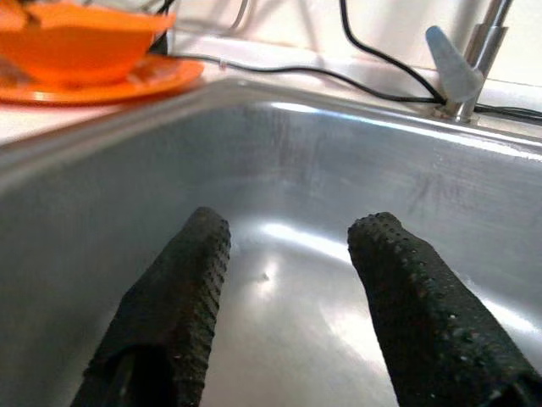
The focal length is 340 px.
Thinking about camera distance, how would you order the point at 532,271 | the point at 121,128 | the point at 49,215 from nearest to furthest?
the point at 49,215, the point at 121,128, the point at 532,271

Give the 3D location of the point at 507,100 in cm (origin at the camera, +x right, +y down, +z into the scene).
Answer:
(24.6, -10.4, 35.0)

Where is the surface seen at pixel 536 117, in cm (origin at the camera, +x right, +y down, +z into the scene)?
(26.6, -8.3, 33.8)

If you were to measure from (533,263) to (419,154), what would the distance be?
14.1 centimetres

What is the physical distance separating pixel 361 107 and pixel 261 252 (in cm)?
18.6

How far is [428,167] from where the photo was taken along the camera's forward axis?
0.319m

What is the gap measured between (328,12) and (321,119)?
153 millimetres

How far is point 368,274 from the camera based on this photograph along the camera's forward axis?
9.1 centimetres

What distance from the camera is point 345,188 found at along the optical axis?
0.358 metres

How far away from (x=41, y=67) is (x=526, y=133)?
43.8 centimetres

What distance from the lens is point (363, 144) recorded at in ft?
1.099

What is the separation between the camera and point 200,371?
0.067m

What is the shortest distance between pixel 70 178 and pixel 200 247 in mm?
172

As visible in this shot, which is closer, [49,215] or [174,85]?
[49,215]

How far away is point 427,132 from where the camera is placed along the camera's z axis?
31.2 cm

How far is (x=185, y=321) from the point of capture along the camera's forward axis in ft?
0.205

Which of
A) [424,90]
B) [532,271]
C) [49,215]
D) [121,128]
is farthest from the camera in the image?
[424,90]

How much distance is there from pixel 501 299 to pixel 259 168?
27.4cm

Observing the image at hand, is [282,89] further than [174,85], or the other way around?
[282,89]

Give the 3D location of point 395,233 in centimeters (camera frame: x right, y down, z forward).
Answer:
(3.2, 0.8, 8.6)

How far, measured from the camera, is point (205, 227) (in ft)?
0.295

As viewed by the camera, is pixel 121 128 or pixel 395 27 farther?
pixel 395 27

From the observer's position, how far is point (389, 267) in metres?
0.079
